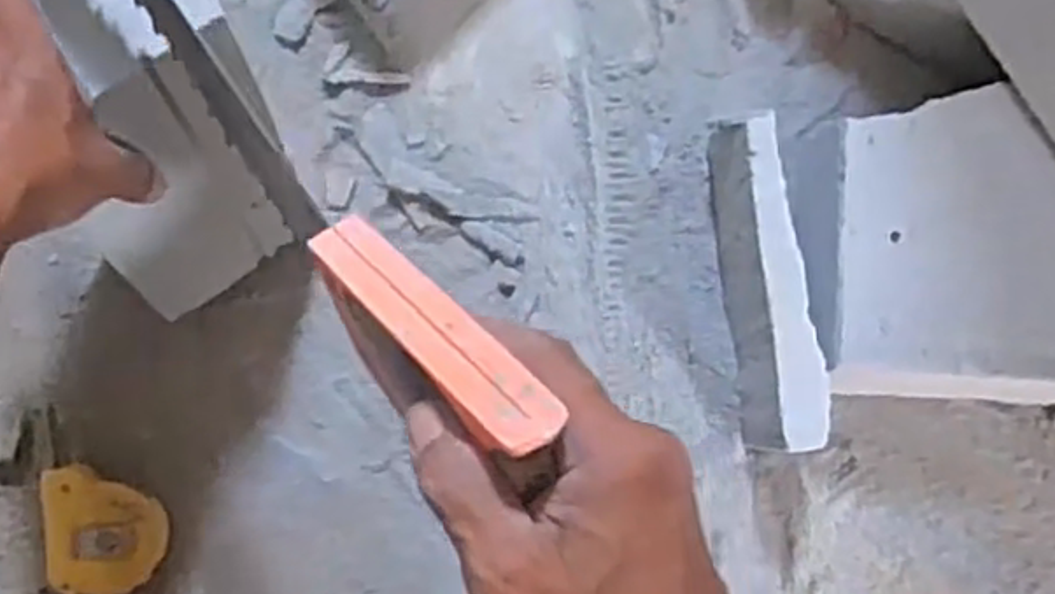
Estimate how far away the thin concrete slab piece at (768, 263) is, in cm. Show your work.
Opposite edges: (743, 118), (795, 453)
Physical size ~ 20.4 cm
Apparent size = sqrt((795 - 743)**2 + (453 - 118)**2) = 339 px
Focal length ~ 1100 px
Distance = focal length * physical size / apparent size = 1100 * 20.4 / 339 = 66.2 cm
